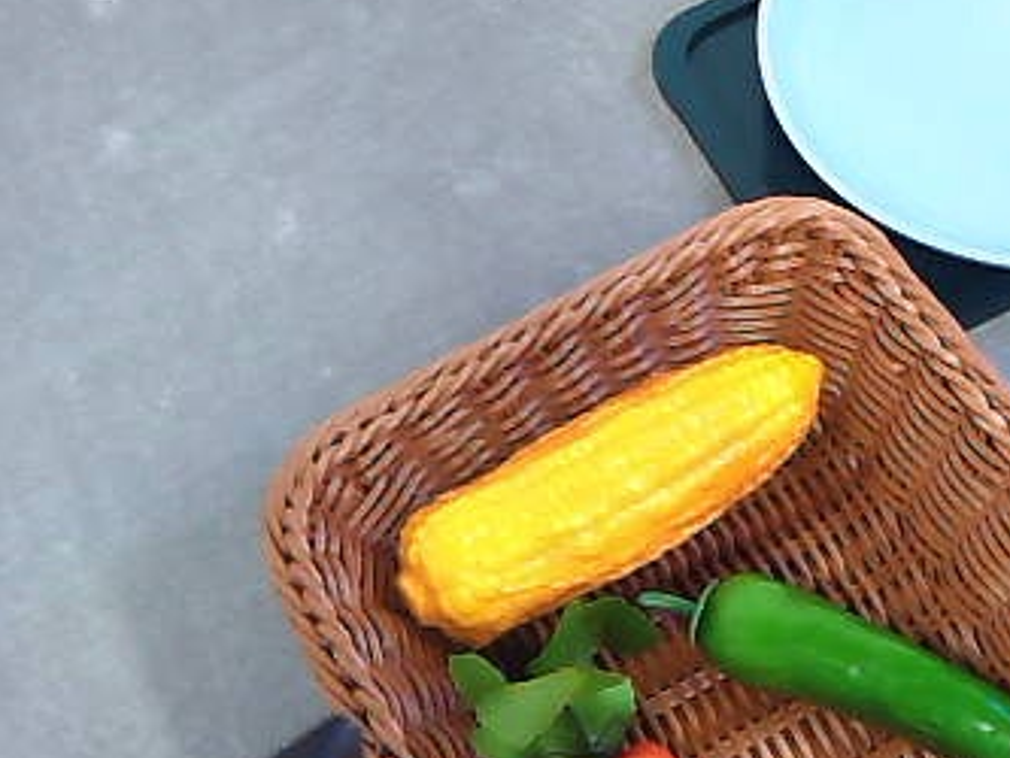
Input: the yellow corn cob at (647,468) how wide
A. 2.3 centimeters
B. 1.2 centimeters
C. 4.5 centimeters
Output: C
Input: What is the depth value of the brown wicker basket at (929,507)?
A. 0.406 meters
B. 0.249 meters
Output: A
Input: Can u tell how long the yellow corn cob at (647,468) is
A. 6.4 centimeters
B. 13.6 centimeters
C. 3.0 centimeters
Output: B
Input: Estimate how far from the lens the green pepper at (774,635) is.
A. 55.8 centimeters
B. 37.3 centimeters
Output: B
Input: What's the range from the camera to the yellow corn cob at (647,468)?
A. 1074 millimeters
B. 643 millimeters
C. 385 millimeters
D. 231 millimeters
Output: C
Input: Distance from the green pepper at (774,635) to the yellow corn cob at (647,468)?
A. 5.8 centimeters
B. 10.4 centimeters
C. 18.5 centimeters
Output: A
